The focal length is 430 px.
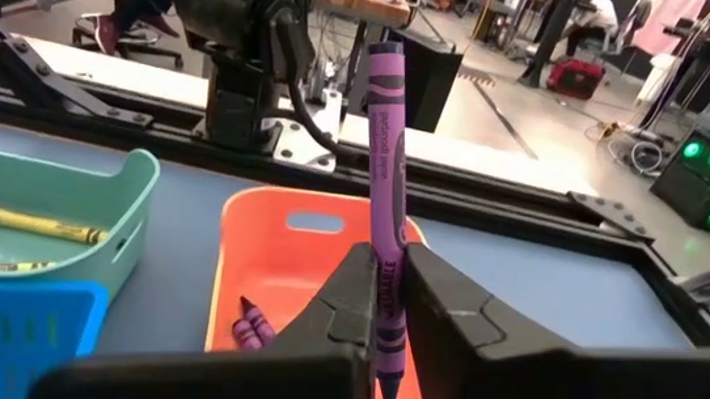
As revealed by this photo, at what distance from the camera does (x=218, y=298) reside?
0.180m

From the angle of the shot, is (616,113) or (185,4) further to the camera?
(616,113)

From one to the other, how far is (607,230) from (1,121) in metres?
0.508

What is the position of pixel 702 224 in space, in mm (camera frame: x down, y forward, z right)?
(149, 2567, 2077)

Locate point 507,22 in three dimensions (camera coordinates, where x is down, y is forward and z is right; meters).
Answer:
(-1.916, 4.625, 1.652)

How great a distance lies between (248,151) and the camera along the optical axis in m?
0.336

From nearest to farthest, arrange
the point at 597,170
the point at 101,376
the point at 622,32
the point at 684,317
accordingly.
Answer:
the point at 101,376, the point at 684,317, the point at 597,170, the point at 622,32

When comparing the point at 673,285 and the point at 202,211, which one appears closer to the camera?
the point at 202,211

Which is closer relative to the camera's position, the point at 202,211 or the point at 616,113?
the point at 202,211

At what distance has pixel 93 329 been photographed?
13.7 centimetres

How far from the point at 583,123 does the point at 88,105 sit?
13.714ft

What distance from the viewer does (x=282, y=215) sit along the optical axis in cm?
23.7

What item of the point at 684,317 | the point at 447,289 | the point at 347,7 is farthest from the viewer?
the point at 347,7

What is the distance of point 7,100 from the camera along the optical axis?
12.46 inches

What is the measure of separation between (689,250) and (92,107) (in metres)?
2.787

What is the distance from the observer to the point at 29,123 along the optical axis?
1.040 feet

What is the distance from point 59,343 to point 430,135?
0.446 metres

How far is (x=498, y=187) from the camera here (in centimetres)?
40.7

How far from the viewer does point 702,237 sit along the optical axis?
243.9cm

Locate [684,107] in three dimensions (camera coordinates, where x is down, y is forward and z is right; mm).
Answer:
(-722, 3378, 2593)

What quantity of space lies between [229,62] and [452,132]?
2.628m

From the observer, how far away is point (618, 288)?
34.1 centimetres

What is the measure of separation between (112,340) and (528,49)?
494.8 cm
